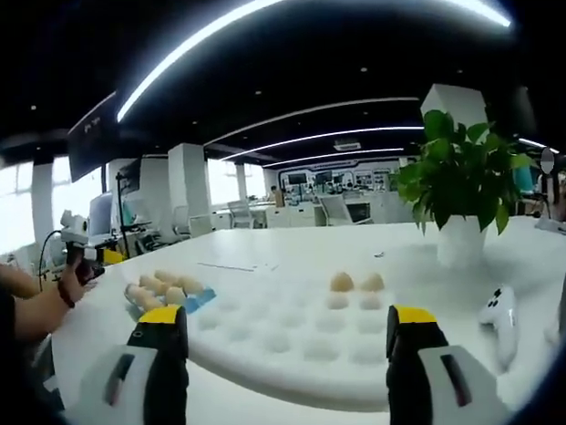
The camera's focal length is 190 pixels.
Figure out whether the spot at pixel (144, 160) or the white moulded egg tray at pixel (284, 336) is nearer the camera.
the white moulded egg tray at pixel (284, 336)

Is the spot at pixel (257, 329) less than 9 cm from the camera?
no

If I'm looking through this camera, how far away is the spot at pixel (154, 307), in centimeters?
24.0 cm

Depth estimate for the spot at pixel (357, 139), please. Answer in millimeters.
4516 mm

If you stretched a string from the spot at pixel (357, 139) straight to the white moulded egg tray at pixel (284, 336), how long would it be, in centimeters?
517.5 cm

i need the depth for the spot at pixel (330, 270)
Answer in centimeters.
45.6 cm

